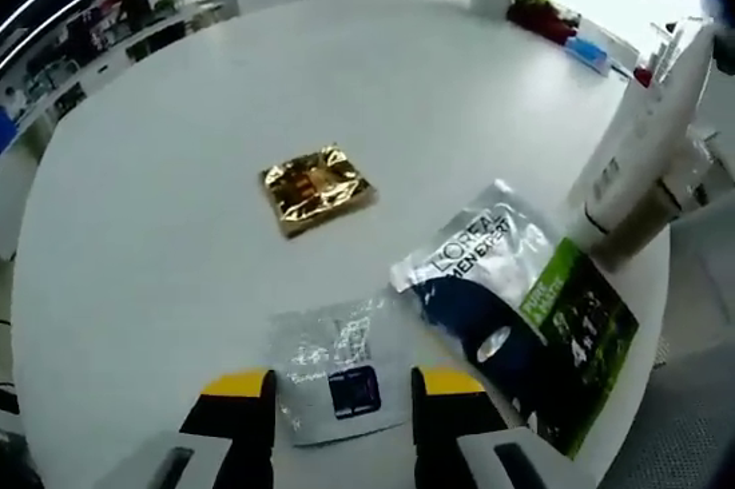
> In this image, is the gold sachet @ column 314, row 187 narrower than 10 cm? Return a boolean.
True
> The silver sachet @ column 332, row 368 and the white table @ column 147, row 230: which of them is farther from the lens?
The white table is deeper.
